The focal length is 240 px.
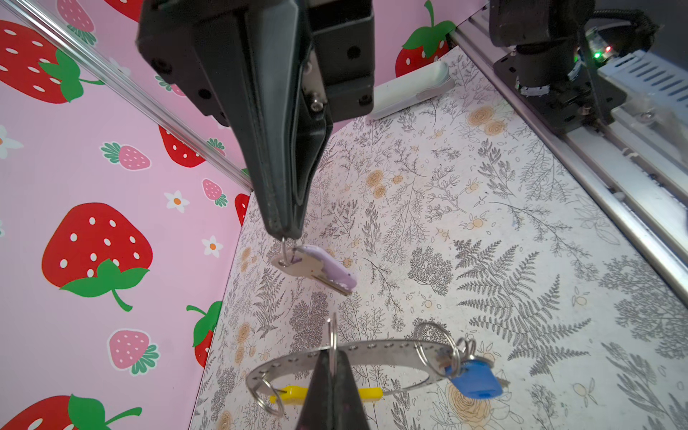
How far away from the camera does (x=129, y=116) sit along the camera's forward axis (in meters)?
0.64

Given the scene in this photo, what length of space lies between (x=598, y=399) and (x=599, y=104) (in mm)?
303

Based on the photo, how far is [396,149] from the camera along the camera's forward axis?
495mm

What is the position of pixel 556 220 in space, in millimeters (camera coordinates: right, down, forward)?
(255, -6, 274)

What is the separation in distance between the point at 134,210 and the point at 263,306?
38.5 centimetres

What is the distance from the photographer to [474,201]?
34.3cm

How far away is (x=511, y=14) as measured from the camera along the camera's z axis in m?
0.28

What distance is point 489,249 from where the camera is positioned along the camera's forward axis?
11.88 inches

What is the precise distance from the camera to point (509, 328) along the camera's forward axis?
0.834ft

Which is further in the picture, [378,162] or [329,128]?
[378,162]

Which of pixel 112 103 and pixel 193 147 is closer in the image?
pixel 112 103

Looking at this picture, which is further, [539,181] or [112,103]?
[112,103]

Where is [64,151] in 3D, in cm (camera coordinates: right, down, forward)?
(-56.8, -15.0, 50.7)

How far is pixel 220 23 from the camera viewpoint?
0.09 metres

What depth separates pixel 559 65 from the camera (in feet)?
1.04

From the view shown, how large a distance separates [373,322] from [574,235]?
253 millimetres

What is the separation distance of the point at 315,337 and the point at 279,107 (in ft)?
1.23
